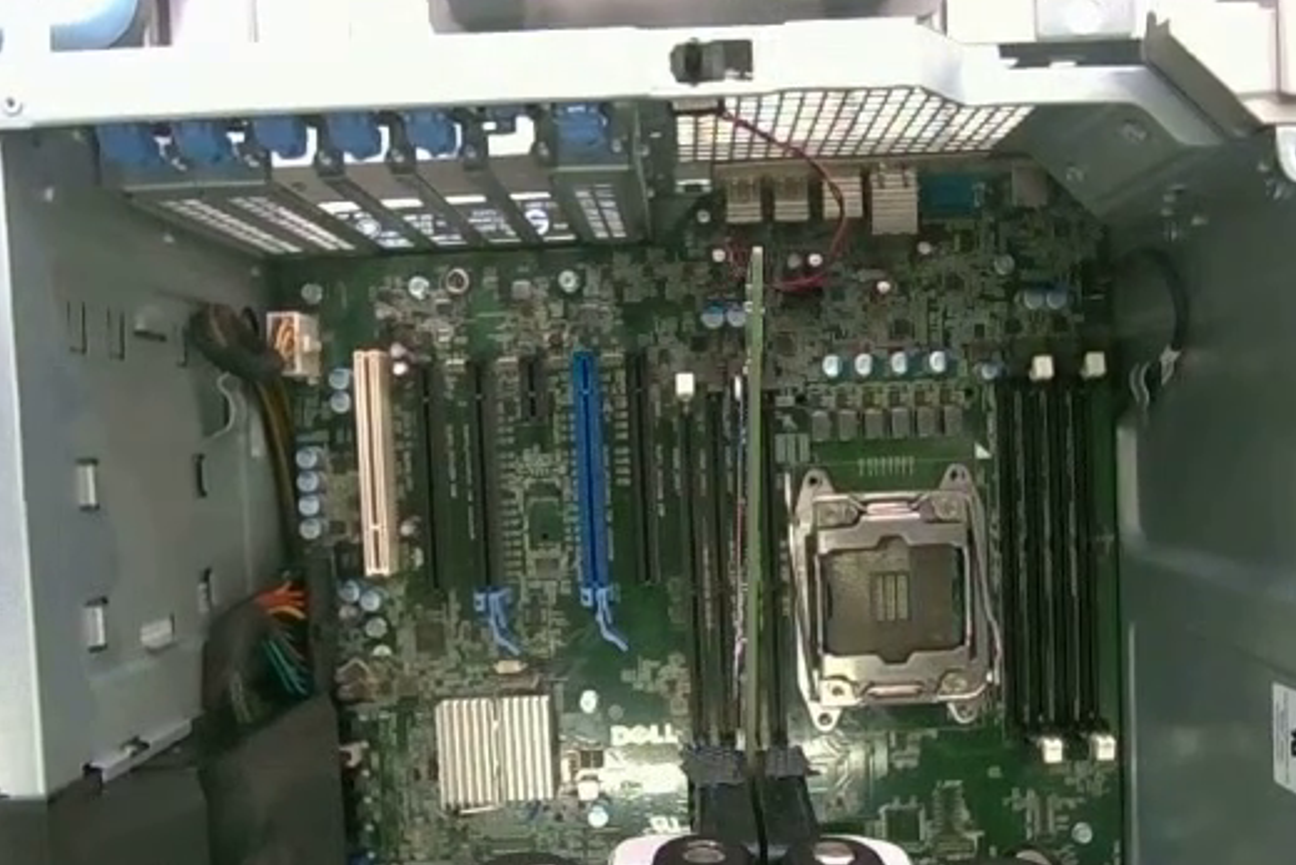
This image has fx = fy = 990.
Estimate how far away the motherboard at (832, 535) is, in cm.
38.7
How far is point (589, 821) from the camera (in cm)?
38.8
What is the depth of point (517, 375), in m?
0.382
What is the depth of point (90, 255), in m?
0.268
